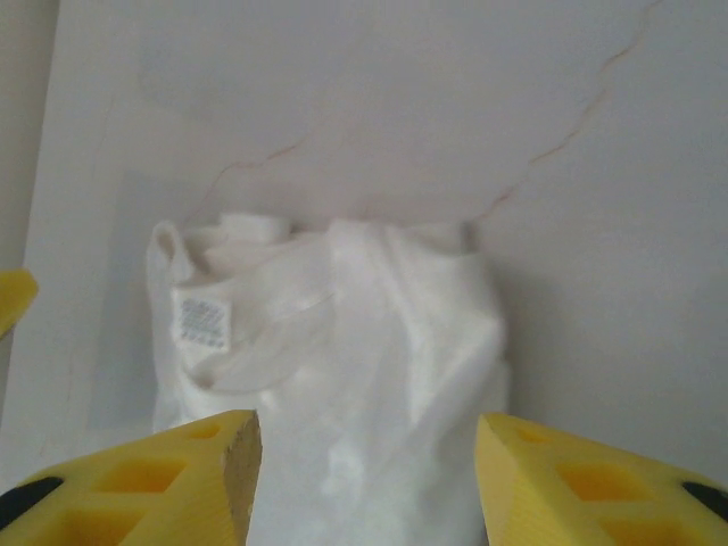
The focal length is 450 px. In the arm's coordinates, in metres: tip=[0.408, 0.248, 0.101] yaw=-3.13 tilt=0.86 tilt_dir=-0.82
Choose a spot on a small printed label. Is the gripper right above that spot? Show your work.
Small printed label: pixel (203, 322)
Going straight down, the gripper lands at: (498, 395)
Error right in the picture ≈ -0.132 m
Error up in the picture ≈ 0.025 m
Picture right, in the arm's axes = (cos(yaw), sin(yaw)) = (cos(-3.13), sin(-3.13)) = (-1.000, -0.012)
Picture up, in the arm's axes = (-sin(yaw), cos(yaw)) = (0.012, -1.000)
Move = error right × picture right + error up × picture up = -0.132 × (-1.000, -0.012) + 0.025 × (0.012, -1.000) = (0.132, -0.023) m
Goal = tip + move = (0.408, 0.248) + (0.132, -0.023) = (0.540, 0.225) m
Distance to move = √(0.132² + (-0.023)²) = 0.134 m
Lined up (within 0.02 m)? 0.134 ≥ 0.02, so no
